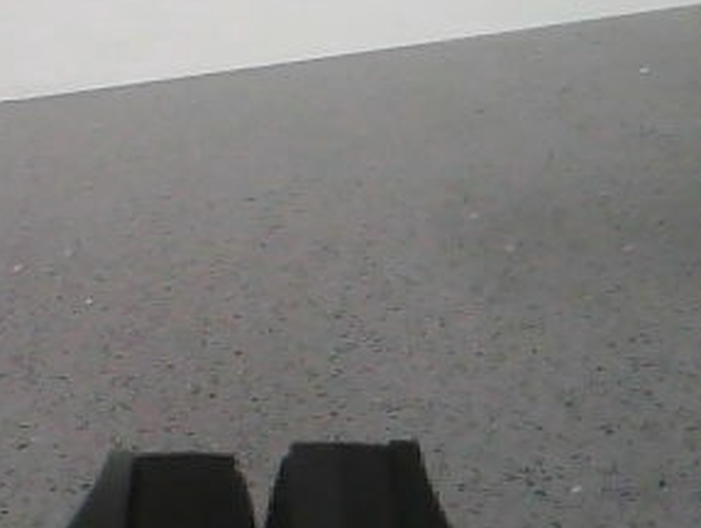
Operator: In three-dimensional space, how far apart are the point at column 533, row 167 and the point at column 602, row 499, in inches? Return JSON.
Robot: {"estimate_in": 9.3}
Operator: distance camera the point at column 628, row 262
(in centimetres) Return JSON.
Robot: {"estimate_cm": 43.0}
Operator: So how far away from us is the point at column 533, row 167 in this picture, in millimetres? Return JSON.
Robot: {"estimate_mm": 523}
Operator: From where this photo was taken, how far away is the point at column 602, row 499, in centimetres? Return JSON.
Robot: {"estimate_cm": 30.8}
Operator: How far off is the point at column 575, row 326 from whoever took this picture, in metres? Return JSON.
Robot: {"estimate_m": 0.391}
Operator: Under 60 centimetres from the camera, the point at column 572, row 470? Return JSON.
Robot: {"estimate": true}
